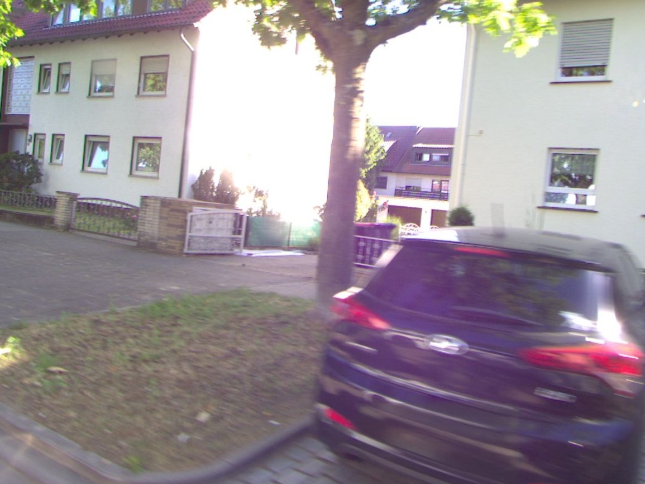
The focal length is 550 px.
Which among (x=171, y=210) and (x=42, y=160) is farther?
(x=42, y=160)

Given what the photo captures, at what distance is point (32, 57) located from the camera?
940 inches

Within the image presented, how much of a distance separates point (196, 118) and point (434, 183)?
41290 millimetres

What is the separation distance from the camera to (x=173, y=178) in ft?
63.2

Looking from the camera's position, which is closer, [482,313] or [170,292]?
[482,313]

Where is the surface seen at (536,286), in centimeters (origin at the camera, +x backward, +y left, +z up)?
(-266, -105, -21)

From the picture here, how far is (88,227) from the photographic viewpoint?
16.6m

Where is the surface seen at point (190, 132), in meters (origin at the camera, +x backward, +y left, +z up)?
(-18.83, 4.44, 3.57)

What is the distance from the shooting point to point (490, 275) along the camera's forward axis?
2835mm

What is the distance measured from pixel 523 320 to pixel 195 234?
10.5m

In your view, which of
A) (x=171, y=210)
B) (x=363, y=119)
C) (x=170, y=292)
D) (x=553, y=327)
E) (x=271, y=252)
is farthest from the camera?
(x=271, y=252)

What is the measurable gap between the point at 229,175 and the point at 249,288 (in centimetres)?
1051

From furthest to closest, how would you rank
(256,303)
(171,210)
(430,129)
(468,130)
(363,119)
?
(430,129)
(468,130)
(171,210)
(256,303)
(363,119)

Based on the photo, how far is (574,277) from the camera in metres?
2.64

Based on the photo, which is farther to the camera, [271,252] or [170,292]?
[271,252]

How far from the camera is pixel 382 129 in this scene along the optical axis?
65.6 metres

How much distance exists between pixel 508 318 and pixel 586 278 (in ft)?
1.54

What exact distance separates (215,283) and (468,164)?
7432 mm

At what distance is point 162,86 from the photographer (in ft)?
71.9

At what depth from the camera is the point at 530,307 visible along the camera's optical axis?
105 inches

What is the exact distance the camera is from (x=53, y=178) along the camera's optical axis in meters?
22.9

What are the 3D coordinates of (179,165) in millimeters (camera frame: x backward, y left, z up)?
(-19128, 4898, 2518)

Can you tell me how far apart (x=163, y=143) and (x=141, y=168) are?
70.8 inches
